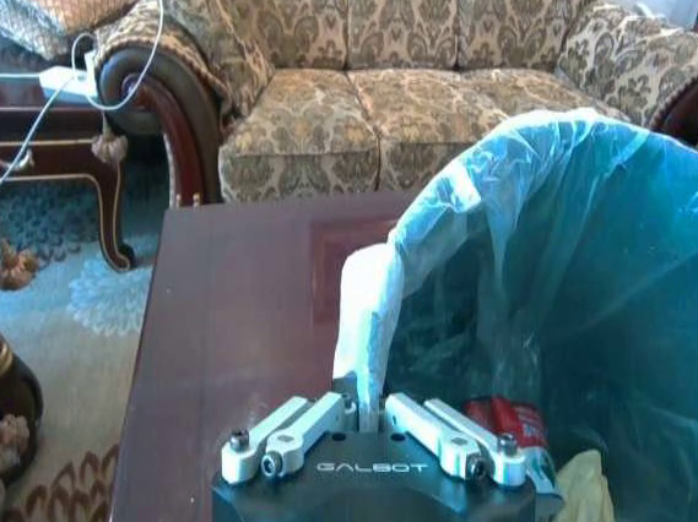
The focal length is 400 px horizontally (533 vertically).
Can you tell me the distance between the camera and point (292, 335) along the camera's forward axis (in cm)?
65.4

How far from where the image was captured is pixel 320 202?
0.94m

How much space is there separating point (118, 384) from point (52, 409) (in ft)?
0.57

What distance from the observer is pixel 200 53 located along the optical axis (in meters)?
1.23

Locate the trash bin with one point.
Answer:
[579, 313]

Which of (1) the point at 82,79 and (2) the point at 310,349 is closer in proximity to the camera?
(2) the point at 310,349

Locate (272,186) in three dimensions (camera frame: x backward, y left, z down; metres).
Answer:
(-1.254, 0.240, -0.177)

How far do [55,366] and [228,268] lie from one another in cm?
81.2

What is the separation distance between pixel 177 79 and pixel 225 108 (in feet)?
0.54

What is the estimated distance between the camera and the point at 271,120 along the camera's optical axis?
127.8cm

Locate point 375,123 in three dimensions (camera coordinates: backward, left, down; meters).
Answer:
(-1.361, -0.092, -0.354)

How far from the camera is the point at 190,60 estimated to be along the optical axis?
1153mm

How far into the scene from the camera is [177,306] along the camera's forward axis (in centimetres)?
68.7

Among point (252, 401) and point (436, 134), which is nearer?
point (252, 401)

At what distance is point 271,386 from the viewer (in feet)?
1.92

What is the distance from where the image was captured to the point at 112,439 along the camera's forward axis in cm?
104.0

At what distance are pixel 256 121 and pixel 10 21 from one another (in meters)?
0.92

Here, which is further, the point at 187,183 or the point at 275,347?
the point at 187,183
